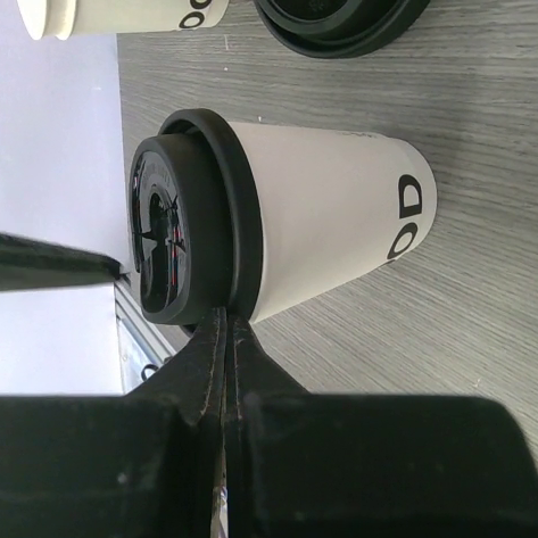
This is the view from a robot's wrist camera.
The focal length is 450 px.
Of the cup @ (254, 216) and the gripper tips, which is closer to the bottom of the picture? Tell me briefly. The gripper tips are closer to the bottom edge than the cup @ (254, 216).
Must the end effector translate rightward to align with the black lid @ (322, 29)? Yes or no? yes
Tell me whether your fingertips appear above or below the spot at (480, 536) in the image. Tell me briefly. In the image, the fingertips are above the spot at (480, 536).
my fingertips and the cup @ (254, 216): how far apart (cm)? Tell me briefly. 3.8 centimetres.
